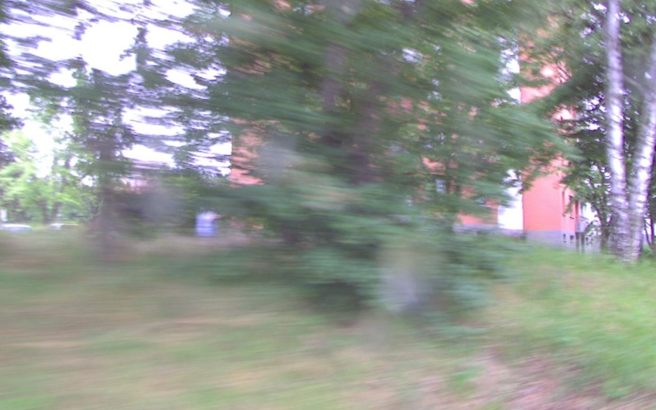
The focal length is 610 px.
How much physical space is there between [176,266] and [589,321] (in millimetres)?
4882

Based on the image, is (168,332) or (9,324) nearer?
(9,324)

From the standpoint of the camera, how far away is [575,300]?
29.4 ft

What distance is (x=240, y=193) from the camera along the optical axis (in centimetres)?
618

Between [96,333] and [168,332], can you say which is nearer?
[96,333]

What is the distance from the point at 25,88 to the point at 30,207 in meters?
42.2

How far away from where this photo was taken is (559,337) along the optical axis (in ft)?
22.3

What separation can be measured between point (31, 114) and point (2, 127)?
26.6 inches

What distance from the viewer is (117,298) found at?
17.8ft

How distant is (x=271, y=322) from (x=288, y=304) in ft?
1.42

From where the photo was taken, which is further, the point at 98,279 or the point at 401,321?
the point at 401,321

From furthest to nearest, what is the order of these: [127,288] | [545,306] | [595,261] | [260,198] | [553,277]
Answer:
[595,261] > [553,277] > [545,306] > [260,198] > [127,288]

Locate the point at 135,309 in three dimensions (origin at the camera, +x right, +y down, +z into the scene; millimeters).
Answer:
(-1708, 896, 5395)

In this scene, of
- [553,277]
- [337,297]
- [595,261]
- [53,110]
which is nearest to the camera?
[337,297]

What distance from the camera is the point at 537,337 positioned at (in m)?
6.83

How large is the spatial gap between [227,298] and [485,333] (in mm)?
2984

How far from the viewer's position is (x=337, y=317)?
21.5 feet

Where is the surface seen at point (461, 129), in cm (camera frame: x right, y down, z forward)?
(139, -75, 647)

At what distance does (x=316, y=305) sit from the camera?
6.57 metres

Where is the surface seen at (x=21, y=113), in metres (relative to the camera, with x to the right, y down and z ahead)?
(-4.33, -1.23, 8.74)

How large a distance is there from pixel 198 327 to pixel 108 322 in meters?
0.78

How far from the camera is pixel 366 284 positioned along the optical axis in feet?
19.9

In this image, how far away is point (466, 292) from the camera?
21.6 feet
